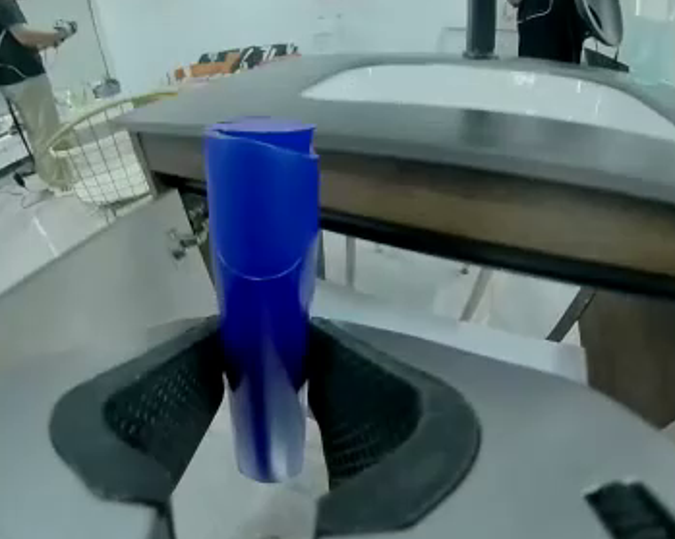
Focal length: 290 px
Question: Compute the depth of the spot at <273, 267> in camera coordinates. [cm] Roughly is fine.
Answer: 9 cm.

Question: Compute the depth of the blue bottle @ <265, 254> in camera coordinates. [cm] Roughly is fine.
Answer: 9 cm.

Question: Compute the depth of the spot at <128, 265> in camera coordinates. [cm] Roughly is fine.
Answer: 29 cm.

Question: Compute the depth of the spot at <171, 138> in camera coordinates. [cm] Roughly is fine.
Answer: 24 cm.

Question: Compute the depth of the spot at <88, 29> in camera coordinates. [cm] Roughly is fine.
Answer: 189 cm.

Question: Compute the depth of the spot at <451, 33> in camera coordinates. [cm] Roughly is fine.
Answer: 164 cm.

